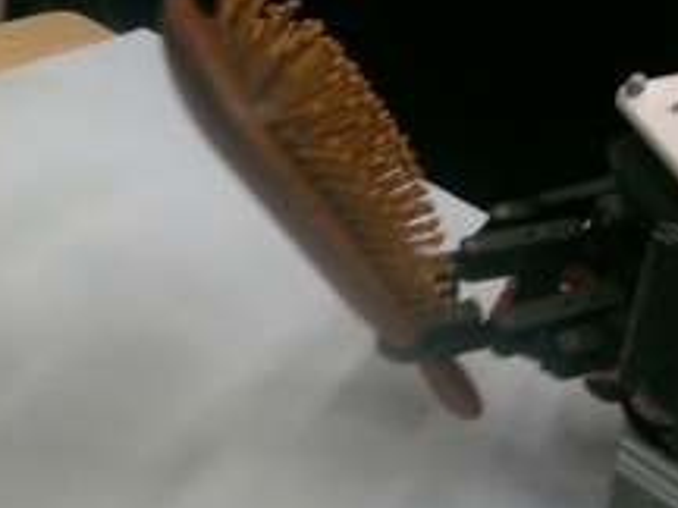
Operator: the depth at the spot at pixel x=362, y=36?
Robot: Approx. 46.2 in.
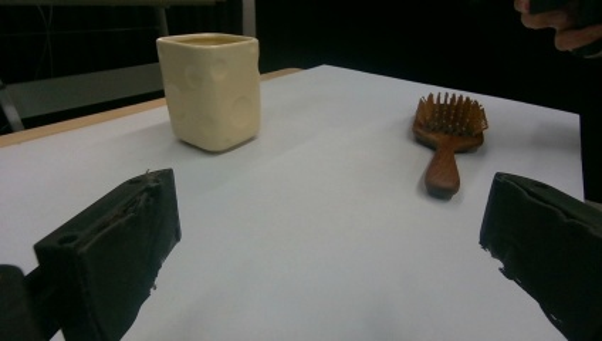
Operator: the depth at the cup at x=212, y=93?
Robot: Approx. 11.6 in.
